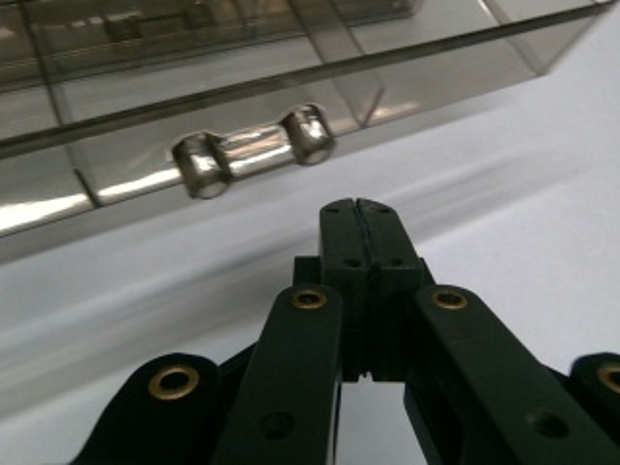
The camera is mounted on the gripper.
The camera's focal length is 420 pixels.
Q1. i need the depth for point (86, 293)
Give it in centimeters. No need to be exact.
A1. I'd say 12 centimeters.

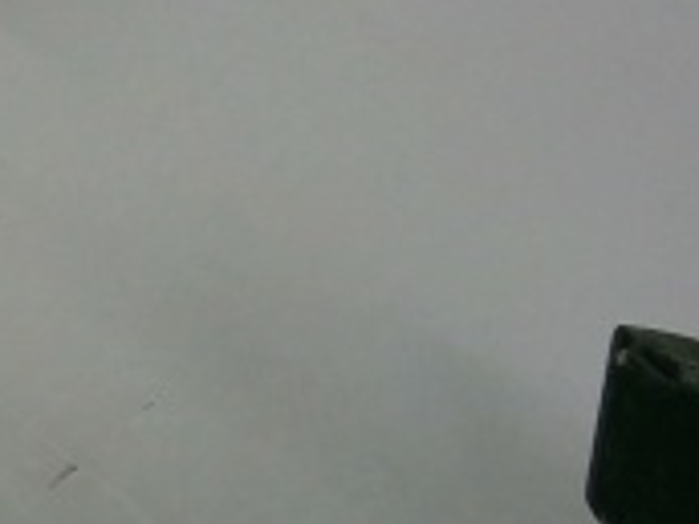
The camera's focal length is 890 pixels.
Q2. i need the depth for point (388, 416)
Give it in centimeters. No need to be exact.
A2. I'd say 15 centimeters.

